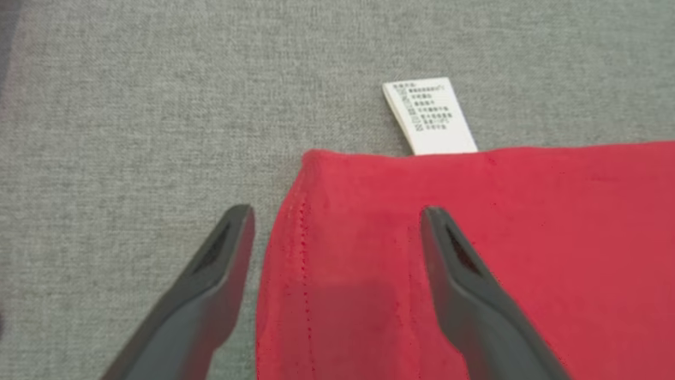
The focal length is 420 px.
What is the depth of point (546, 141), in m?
0.148
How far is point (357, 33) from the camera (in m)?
0.153
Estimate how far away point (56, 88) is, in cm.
13.8
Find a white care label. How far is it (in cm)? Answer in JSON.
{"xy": [430, 116], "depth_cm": 14.3}
